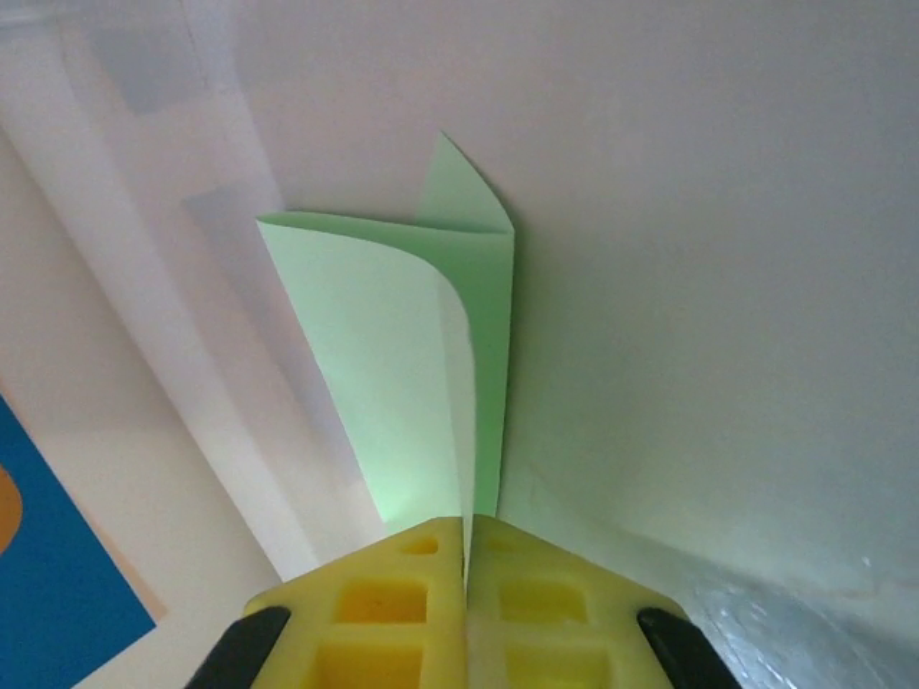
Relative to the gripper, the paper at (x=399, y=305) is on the left.
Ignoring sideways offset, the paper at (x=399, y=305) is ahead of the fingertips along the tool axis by 2.5 centimeters.
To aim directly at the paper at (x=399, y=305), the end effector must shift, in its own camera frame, up.
